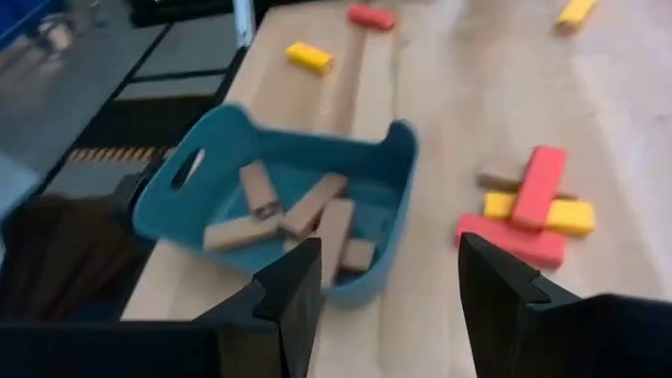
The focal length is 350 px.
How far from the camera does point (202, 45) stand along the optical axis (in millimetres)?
2365

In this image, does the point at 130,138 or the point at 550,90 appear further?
the point at 130,138

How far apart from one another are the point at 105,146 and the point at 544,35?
2161 millimetres

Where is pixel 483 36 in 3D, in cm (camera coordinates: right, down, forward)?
(18.3, -18.8, 42.6)

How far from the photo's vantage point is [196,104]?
1.97 meters

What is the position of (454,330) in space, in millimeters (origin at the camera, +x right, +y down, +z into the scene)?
(84, 100, 242)

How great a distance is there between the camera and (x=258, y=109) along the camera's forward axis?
0.44 m

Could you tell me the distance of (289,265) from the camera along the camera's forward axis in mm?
85

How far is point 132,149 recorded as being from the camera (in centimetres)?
185.3

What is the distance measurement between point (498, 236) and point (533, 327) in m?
0.22

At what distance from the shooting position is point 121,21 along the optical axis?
292.9 cm

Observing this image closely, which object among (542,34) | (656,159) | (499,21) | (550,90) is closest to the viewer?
(656,159)

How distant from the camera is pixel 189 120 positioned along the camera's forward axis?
1.89 m

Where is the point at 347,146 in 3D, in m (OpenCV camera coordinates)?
(0.010, -0.038, 0.307)

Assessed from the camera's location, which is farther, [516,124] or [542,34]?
[542,34]

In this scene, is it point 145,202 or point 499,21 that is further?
point 499,21

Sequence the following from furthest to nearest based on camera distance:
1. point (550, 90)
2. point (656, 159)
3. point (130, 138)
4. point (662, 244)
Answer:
point (130, 138) > point (550, 90) > point (656, 159) > point (662, 244)

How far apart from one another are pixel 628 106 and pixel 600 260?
0.17m

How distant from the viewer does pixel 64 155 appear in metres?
1.96

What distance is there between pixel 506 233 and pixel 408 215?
0.08 meters

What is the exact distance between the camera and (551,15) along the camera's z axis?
0.42 m

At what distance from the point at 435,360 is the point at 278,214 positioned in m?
0.17

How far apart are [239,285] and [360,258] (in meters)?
0.11
